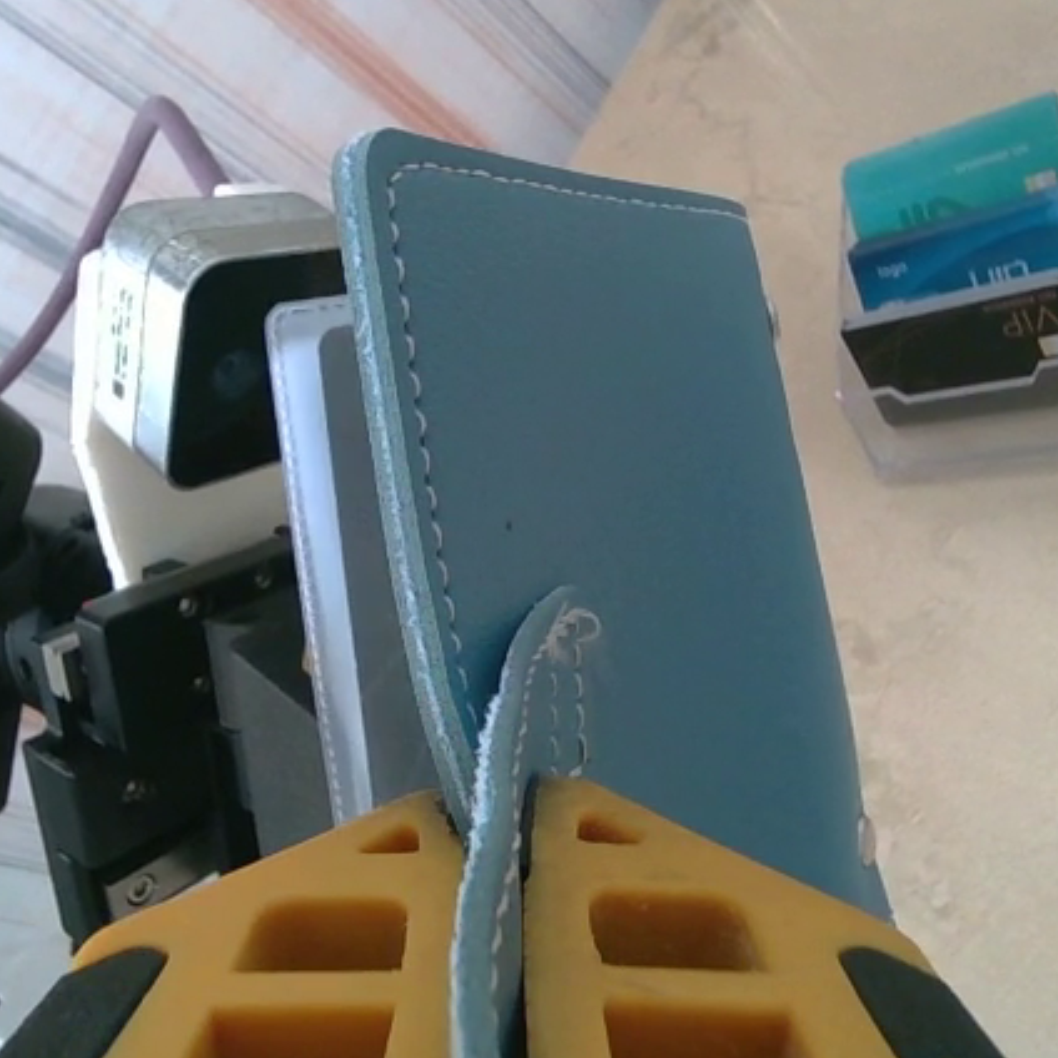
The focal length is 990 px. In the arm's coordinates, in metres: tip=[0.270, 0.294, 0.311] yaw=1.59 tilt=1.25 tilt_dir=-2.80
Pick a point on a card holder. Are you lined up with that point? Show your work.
Card holder: pixel (577, 462)
Spot straight below the gripper: right of the image
Offset right in the image ≈ 0.015 m (as if seen from straight overhead; perspective puts the point's pixel left of the landing spot)
Offset up in the image ≈ 0.036 m
Image right, in the arm's axes = (cos(yaw), sin(yaw)) = (cos(1.59), sin(1.59)) = (-0.019, 1.000)
Image up, in the arm's axes = (-sin(yaw), cos(yaw)) = (-1.000, -0.019)
Move = offset right * image right + offset up * image up = 0.015 * (-0.019, 1.000) + 0.036 * (-1.000, -0.019) = (-0.036, 0.014) m
Target = tip + move = (0.270, 0.294) + (-0.036, 0.014) = (0.234, 0.308) m
Distance to move = sqrt((-0.036)^2 + 0.014^2) = 0.039 m
Lined up (within 0.02 m)? 0.039 >= 0.02, so no
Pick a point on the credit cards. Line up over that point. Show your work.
Credit cards: pixel (964, 265)
Spot straight below the gripper: right of the image
Offset right in the image ≈ 0.022 m (as if seen from straight overhead; perspective puts the point's pixel left of the landing spot)
Offset up in the image ≈ 0.271 m
Image right, in the arm's axes = (cos(yaw), sin(yaw)) = (cos(1.59), sin(1.59)) = (-0.019, 1.000)
Image up, in the arm's axes = (-sin(yaw), cos(yaw)) = (-1.000, -0.019)
Move = offset right * image right + offset up * image up = 0.022 * (-0.019, 1.000) + 0.271 * (-1.000, -0.019) = (-0.271, 0.017) m
Target = tip + move = (0.270, 0.294) + (-0.271, 0.017) = (-0.001, 0.311) m
Distance to move = sqrt((-0.271)^2 + 0.017^2) = 0.272 m
Lined up to begin with (within 0.02 m)? 0.272 >= 0.02, so no
